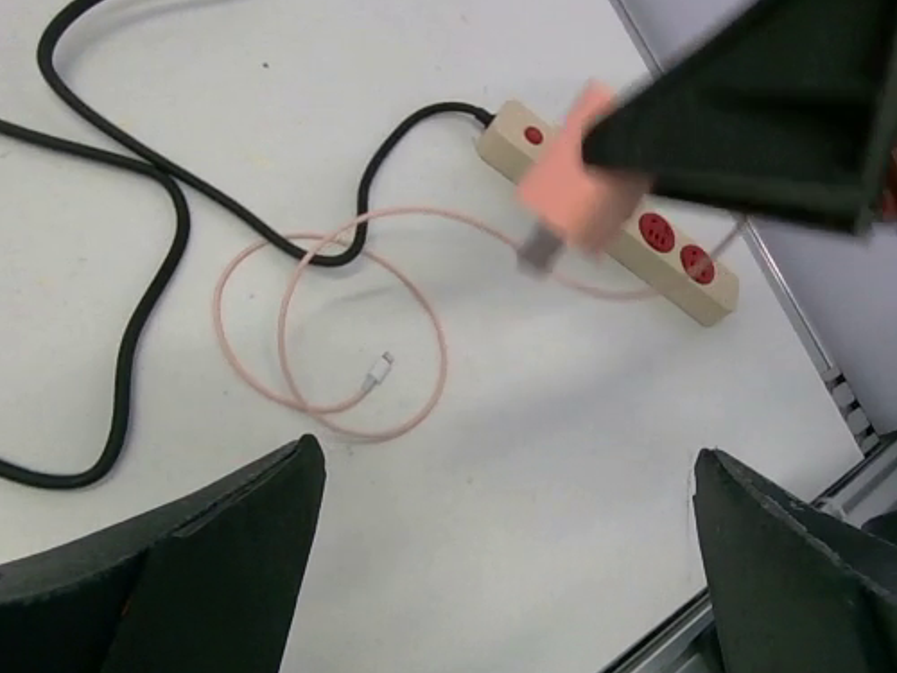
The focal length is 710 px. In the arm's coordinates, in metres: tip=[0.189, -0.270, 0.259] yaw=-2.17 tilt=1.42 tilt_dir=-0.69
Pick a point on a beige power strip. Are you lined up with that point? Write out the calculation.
Beige power strip: at (652, 246)
Spot straight below the gripper: (240, 624)
Offset right in the image ≈ 0.242 m
Offset up in the image ≈ 0.311 m
Image right, in the arm's axes = (cos(yaw), sin(yaw)) = (cos(-2.17), sin(-2.17)) = (-0.564, -0.826)
Image up, in the arm's axes = (-sin(yaw), cos(yaw)) = (0.826, -0.564)
Move = offset right × image right + offset up × image up = 0.242 × (-0.564, -0.826) + 0.311 × (0.826, -0.564) = (0.120, -0.375) m
Target = tip + move = (0.189, -0.270) + (0.120, -0.375) = (0.309, -0.645) m
Length of the move = √(0.120² + (-0.375)²) = 0.394 m
Lined up (within 0.02 m)? 0.394 ≥ 0.02, so no
